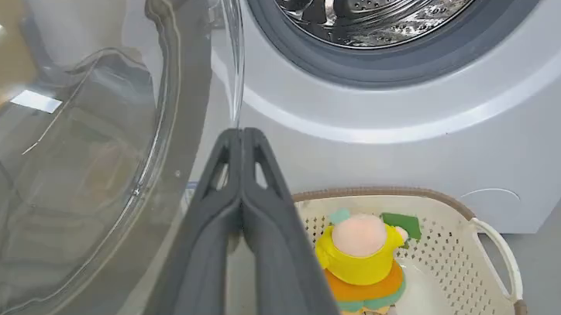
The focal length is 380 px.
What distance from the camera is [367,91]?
19.51 inches

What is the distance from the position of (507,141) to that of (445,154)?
7.8cm

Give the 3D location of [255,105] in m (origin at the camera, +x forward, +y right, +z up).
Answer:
(0.495, -0.034, 0.068)

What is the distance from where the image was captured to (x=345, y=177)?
57.6 centimetres

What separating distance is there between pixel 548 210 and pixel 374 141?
319 millimetres

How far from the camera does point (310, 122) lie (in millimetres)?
525

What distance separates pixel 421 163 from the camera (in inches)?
21.80

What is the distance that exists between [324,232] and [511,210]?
300 millimetres

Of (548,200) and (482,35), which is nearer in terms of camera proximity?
(482,35)

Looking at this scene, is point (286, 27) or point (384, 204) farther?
point (384, 204)

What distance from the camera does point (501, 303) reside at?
0.47 metres

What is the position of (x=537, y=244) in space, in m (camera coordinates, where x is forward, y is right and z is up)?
(0.684, 0.435, -0.146)

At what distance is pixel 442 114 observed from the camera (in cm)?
51.3

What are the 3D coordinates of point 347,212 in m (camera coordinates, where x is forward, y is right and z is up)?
(0.527, 0.089, -0.073)

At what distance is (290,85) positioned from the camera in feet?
1.61

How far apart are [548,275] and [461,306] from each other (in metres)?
0.20

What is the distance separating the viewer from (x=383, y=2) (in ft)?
2.50

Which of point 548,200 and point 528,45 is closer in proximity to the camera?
point 528,45

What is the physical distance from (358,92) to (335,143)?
3.11 inches

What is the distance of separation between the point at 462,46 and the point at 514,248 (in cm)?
40.2

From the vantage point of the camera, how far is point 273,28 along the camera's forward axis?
43.6 centimetres
